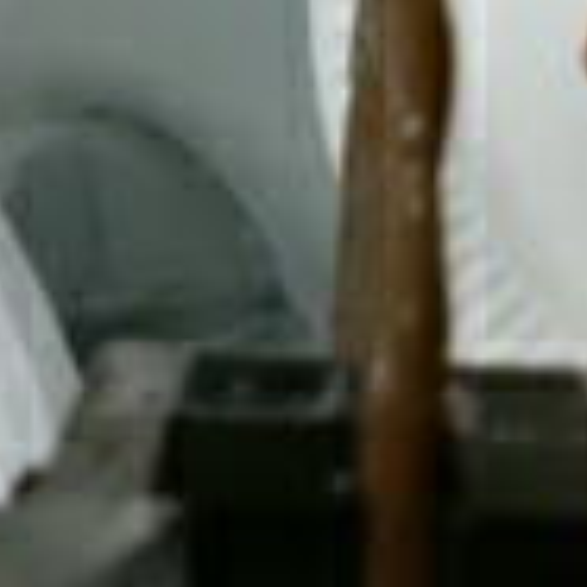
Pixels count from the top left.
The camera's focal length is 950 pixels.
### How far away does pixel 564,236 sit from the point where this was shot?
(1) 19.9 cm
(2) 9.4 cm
1

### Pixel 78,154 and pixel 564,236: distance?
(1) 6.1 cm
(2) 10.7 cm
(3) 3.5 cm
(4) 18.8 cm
4

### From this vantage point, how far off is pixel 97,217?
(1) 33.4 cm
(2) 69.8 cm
1

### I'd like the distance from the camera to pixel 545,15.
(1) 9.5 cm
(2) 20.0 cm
2

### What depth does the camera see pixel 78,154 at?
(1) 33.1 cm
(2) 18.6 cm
1

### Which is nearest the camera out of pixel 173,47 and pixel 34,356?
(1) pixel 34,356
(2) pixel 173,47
1

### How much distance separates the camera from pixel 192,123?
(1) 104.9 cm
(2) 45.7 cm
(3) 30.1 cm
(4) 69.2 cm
3

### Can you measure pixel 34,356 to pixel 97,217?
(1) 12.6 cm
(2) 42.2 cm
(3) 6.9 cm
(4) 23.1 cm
1

